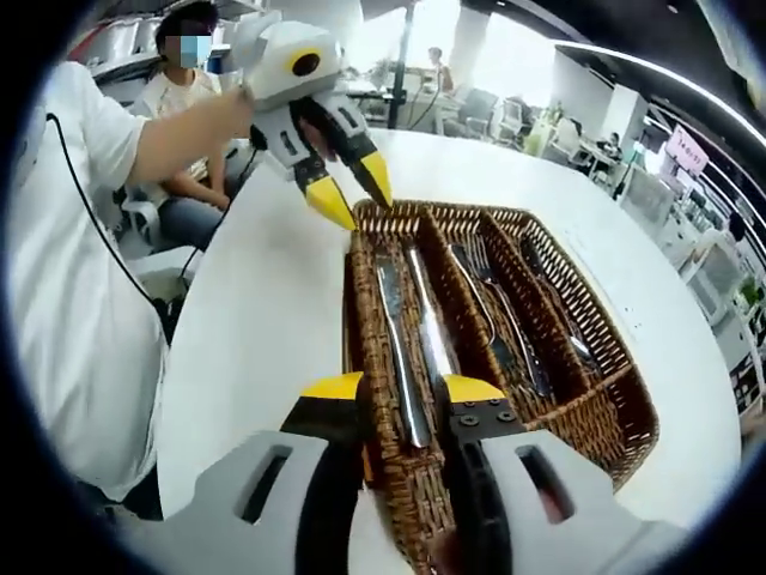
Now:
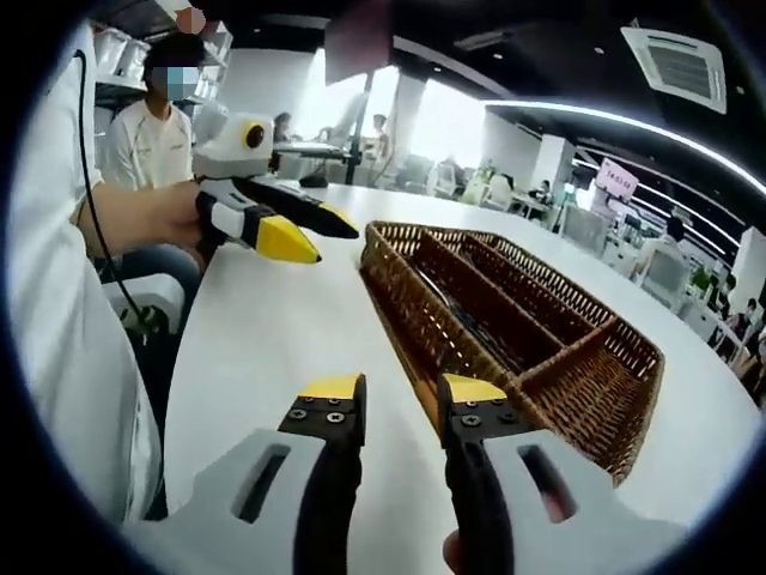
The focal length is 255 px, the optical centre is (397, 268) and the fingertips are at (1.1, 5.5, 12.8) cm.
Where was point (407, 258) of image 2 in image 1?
[406, 240]
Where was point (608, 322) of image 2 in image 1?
[616, 376]
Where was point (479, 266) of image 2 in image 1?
[491, 259]
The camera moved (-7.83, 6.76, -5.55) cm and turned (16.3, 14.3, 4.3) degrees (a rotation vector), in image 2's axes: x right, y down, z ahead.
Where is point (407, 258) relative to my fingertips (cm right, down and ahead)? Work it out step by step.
Same point in image 1: (406, 240)
Lens distortion: small
Corrected for the turn = (406, 240) rotated by (-16.3, -14.3, -4.3) degrees = (341, 316)
Parallax in x = 341 − 407 = -66 px
Pixels from centre = 341 − 397 = -56 px
Depth = (focal length × move right − pixels from centre × move ahead) ÷ parallax = (255 × (-7.83) − (-56) × (-5.55)) ÷ (-66) = (-1996.65 − 310.8) ÷ (-66) = -2307.45 ÷ (-66) = 35.0 cm
Right of the camera = (x − centre x) × depth ÷ focal length = (407 − 397) × 35.0 ÷ 255 = 1.4 cm
Down from the camera = (y − centre y) × depth ÷ focal length = (258 − 268) × 35.0 ÷ 255 = -1.4 cm
From the fingertips = (right, down, depth) − fingertips = (1.4, -1.4, 35.0) − (1.1, 5.5, 12.8) = (0.3, -6.9, 22.2) cm
Is that point where the fingertips would close? no
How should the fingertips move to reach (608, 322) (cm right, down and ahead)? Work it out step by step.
Same point in image 1: (616, 376)
Lens distortion: too large to triangulate
Depth ≈ 20.8 cm
Right of the camera ≈ 23.9 cm
Down from the camera ≈ 6.1 cm
From the fingertips = (right, down, depth) − fingertips = (23.9, 6.1, 20.8) − (1.1, 5.5, 12.8) = (22.8, 0.6, 8.0) cm
Is that point where the fingertips would close? no
